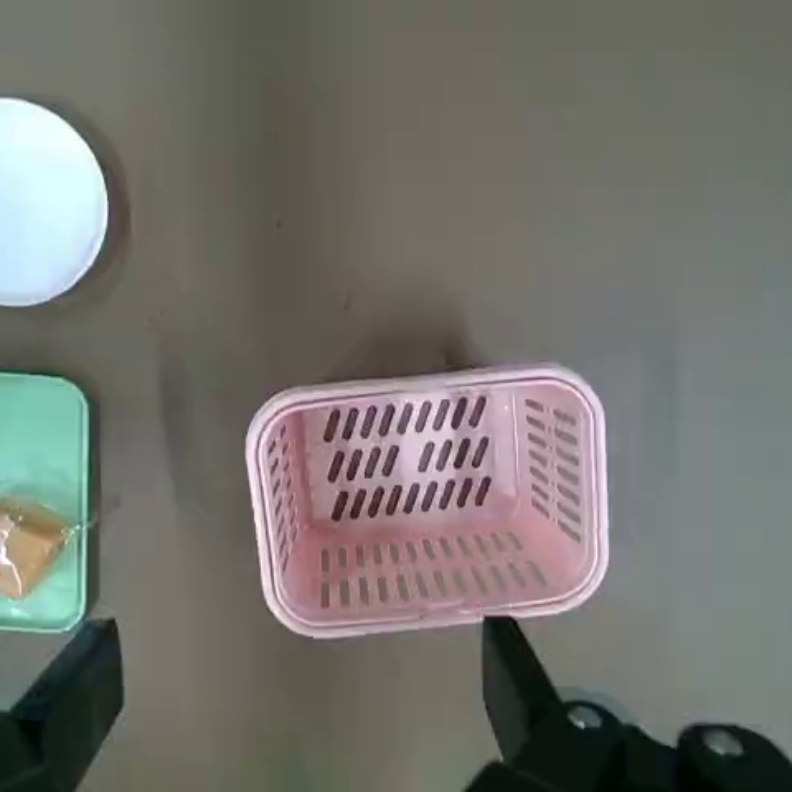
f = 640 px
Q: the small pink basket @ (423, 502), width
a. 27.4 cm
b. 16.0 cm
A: a.
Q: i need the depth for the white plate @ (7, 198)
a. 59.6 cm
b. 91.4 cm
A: a.
